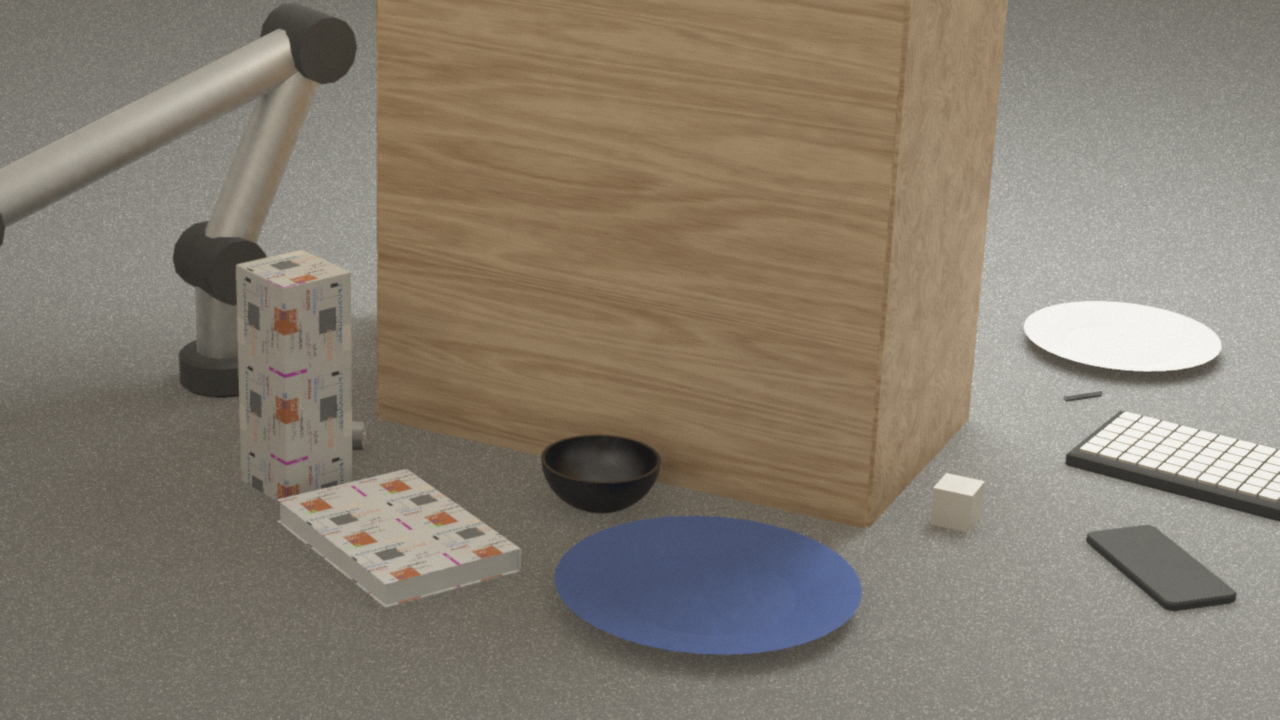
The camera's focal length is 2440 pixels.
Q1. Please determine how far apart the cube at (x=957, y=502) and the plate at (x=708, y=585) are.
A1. 26 centimetres

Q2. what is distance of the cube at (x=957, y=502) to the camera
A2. 211 centimetres

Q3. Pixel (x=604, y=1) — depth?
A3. 206 centimetres

